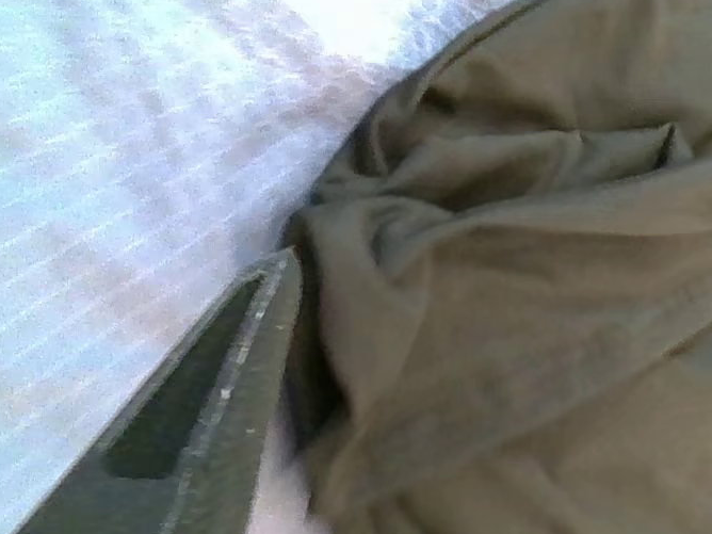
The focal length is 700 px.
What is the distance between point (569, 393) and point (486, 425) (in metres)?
0.04

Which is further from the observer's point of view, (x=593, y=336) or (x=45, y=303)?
(x=593, y=336)

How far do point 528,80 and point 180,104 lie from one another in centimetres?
12.1

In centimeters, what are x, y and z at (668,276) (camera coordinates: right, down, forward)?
(13.5, 0.4, 28.5)

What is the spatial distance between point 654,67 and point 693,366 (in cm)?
14.3

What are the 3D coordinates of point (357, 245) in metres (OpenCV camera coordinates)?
(0.001, -0.007, 0.219)

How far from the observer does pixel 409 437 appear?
245mm

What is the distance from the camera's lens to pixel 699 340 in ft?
1.03

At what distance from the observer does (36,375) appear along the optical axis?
0.631ft

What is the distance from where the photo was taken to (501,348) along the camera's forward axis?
0.843 feet

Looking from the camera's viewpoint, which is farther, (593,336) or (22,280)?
(593,336)

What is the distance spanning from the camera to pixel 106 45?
202 millimetres

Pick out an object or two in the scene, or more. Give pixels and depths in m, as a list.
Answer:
- garment (627, 101): 0.271 m

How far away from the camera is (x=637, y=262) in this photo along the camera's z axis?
272 mm

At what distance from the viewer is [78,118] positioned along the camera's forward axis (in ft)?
0.65

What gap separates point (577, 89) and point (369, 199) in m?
0.10

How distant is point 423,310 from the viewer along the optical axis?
0.23 m
